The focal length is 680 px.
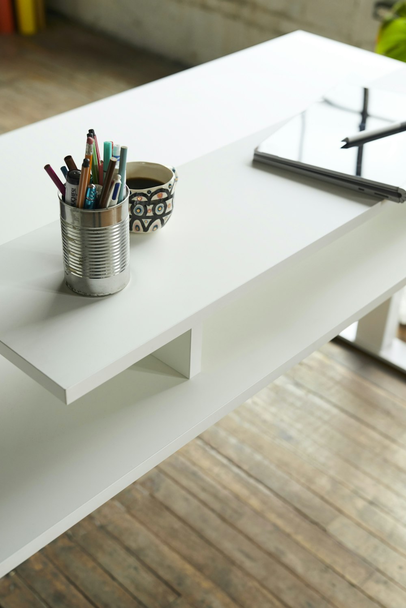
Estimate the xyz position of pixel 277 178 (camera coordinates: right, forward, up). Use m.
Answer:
(0.14, 1.25, 0.23)

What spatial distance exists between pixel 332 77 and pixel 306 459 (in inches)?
39.6

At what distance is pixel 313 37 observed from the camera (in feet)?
6.60

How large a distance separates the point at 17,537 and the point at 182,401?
332 mm

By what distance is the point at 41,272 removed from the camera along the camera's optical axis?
99cm

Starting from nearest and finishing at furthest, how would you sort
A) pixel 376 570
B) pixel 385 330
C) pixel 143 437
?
pixel 143 437 < pixel 376 570 < pixel 385 330

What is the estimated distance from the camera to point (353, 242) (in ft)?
4.81

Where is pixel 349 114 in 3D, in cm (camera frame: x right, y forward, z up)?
(30, 142, 39)

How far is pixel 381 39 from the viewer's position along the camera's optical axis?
7.54 ft

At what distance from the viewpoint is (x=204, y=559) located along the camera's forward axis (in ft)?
5.28

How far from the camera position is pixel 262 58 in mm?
1878

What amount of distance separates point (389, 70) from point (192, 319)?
3.82 ft

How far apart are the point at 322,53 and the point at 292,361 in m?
1.10

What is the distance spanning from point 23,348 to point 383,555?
1147 millimetres

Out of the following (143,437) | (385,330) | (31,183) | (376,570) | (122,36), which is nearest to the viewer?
(143,437)

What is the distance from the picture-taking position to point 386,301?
2.06 m

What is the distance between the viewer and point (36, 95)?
376 cm

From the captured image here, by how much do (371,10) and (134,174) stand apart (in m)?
2.55

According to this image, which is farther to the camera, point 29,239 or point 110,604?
point 110,604

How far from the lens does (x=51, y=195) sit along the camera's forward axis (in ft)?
4.21

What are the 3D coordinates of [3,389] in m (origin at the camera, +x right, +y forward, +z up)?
(-0.32, 1.11, -0.14)

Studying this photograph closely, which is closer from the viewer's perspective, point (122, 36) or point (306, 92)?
point (306, 92)

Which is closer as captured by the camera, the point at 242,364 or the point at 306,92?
the point at 242,364
